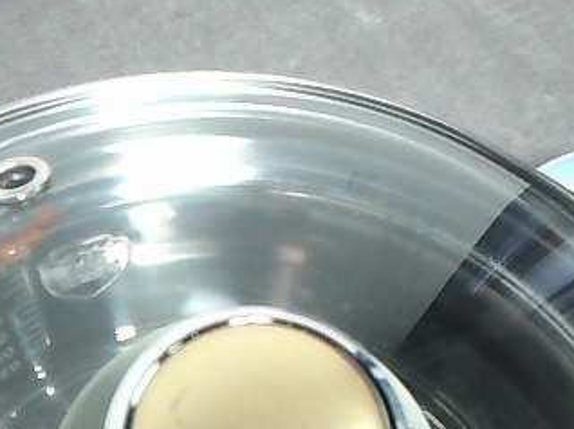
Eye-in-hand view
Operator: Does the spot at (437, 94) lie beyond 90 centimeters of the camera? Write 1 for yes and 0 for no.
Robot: 0
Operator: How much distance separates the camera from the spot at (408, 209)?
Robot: Somewhere near 19.4 centimeters.
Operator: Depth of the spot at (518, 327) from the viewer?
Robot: I'd say 18.2 centimeters.
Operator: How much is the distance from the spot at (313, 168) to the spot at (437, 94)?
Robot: That's roughly 26.6 centimeters.
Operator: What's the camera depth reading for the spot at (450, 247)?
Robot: Approximately 19.1 centimeters.
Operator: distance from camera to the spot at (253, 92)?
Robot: It's roughly 19.8 centimeters from the lens.
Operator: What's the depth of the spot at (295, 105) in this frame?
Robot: The depth is 19.8 centimeters.
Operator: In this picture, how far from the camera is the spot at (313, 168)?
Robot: Somewhere near 19.7 centimeters.
